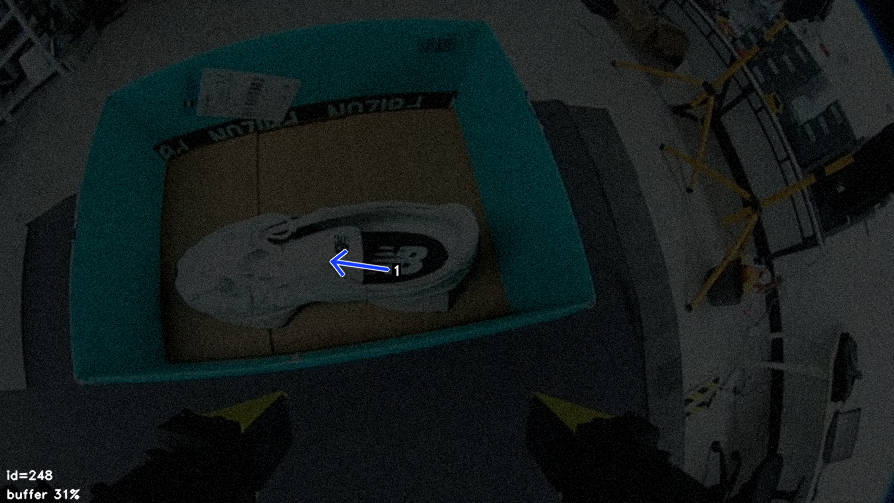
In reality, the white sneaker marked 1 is 3 inches wide.
